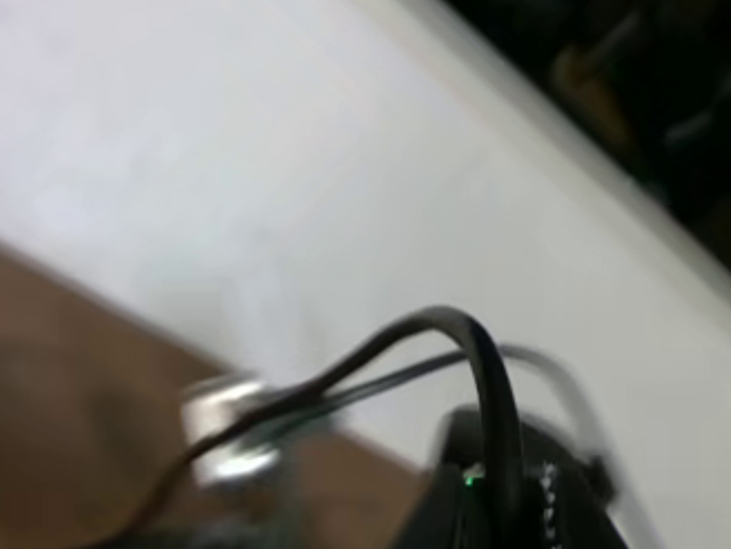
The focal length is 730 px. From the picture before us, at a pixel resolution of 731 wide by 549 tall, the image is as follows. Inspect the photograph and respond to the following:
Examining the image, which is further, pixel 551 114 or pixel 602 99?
pixel 602 99

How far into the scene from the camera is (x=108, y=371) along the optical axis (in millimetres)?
634

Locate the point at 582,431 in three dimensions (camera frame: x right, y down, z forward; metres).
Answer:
(0.235, 0.171, 0.759)

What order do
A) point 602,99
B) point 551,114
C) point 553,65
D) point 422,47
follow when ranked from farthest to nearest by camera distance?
point 602,99 → point 553,65 → point 551,114 → point 422,47

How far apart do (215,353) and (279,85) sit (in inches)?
10.90

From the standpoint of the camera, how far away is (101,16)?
52.8 cm

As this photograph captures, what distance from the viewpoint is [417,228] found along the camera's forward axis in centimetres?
61.4

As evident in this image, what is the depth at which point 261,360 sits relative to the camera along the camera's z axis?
0.71 metres

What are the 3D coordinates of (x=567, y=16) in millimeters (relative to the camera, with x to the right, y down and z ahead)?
(199, -255, 685)

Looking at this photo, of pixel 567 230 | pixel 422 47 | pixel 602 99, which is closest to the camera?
pixel 422 47

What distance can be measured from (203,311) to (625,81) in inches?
19.23

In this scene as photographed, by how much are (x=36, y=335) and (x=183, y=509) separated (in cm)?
17.5

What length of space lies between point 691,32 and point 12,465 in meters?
0.78

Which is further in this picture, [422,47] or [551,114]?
[551,114]

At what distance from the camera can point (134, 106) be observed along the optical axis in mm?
566

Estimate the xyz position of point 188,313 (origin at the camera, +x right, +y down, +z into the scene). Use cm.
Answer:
(-15.1, 3.4, 68.3)

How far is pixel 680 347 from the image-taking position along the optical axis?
67.9 centimetres

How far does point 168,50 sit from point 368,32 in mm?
141

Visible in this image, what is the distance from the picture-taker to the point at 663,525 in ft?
2.83

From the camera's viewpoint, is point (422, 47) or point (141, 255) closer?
point (422, 47)

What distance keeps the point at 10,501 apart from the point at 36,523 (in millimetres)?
22

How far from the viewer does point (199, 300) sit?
0.67 meters

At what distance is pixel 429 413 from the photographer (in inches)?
29.38
